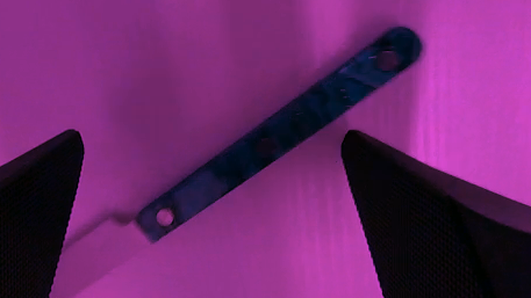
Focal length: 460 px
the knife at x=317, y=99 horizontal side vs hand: Right.
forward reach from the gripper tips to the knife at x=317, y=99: 0.010 m.
